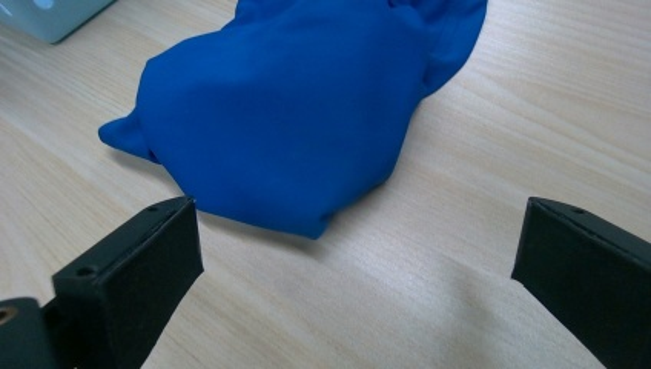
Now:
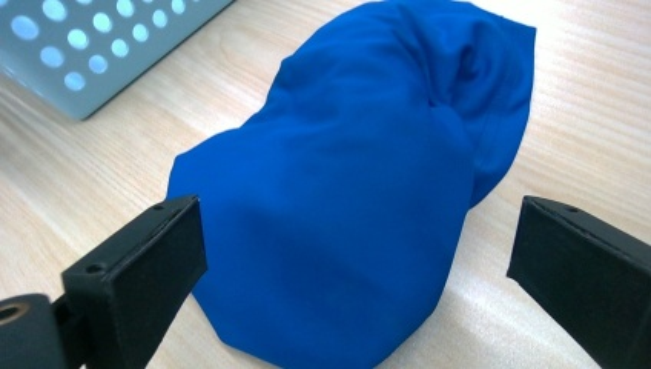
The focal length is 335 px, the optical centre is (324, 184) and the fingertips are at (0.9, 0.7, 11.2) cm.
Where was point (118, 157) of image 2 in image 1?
[92, 73]
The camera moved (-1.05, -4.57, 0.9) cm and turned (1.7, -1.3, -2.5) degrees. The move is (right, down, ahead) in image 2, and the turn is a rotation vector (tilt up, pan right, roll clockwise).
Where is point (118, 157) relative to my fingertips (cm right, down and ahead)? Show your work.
Match in image 1: (92, 73)
Lens distortion: small
Corrected for the turn = (92, 73) rotated by (-1.7, 1.3, 2.5) degrees = (110, 76)
Shift in y = 76 - 157 = -81 px
Pixels from centre = 76 - 184 = -108 px
Depth = (focal length * move down - pixels from centre * move ahead) / shift = (335 * (-4.57) - (-108) * 0.9) / (-81) = (-1530.95 - (-97.2)) / (-81) = -1433.75 / (-81) = 17.7 cm
Right of the camera = (x - centre x) * depth / focal length = (118 - 324) * 17.7 / 335 = -10.9 cm
Down from the camera = (y - centre y) * depth / focal length = (157 - 184) * 17.7 / 335 = -1.4 cm
Offset = (right, down, depth) - fingertips = (-10.9, -1.4, 17.7) - (0.9, 0.7, 11.2) = (-11.8, -2.1, 6.5) cm
Between the fingers? no
